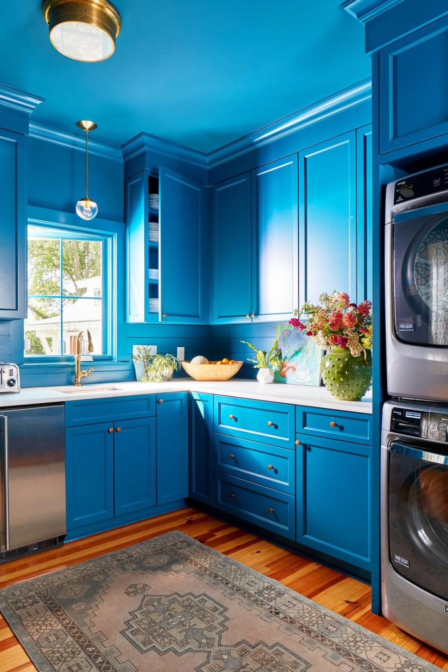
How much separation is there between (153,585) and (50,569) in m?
0.59

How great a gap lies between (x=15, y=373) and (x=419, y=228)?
2311mm

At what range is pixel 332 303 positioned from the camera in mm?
2389

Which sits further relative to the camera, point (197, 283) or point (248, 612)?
point (197, 283)

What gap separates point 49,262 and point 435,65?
266cm

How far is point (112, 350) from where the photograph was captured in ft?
11.7

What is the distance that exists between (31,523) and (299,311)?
6.54ft

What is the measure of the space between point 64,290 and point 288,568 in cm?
238

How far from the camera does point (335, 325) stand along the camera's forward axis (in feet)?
7.54

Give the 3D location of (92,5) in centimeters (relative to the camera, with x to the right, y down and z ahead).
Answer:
(-57, -142, 201)

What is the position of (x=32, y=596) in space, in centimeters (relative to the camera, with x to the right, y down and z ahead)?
(-86, 117, 210)

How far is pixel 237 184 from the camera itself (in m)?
3.51

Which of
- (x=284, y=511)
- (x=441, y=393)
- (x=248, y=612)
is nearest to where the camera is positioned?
(x=441, y=393)

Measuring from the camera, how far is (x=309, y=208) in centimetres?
296

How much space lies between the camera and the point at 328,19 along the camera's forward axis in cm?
214

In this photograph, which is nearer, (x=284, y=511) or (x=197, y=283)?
(x=284, y=511)

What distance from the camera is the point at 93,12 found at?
6.64 ft

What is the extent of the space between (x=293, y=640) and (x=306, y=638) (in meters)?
0.05

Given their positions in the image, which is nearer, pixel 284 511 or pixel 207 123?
pixel 284 511

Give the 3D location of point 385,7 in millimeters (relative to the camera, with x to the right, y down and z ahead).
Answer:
(652, -1326, 1885)

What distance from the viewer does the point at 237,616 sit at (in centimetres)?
194

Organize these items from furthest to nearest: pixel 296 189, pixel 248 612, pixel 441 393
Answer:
pixel 296 189, pixel 248 612, pixel 441 393

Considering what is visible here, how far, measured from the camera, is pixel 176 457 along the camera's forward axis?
3145mm
